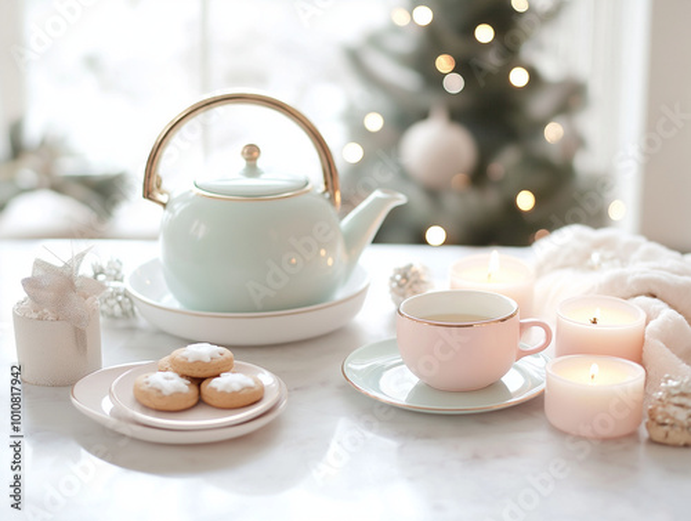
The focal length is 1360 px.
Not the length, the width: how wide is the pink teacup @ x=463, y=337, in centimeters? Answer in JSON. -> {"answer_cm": 7.6}
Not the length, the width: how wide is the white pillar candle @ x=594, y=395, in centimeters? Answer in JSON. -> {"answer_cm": 7.1}
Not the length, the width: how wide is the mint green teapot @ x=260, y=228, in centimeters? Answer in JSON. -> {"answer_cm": 19.8}
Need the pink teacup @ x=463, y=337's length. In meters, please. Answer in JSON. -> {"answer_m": 0.117}
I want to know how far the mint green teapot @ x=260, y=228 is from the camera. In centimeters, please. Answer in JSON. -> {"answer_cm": 115.1}
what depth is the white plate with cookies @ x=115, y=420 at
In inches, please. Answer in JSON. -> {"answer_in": 39.0}
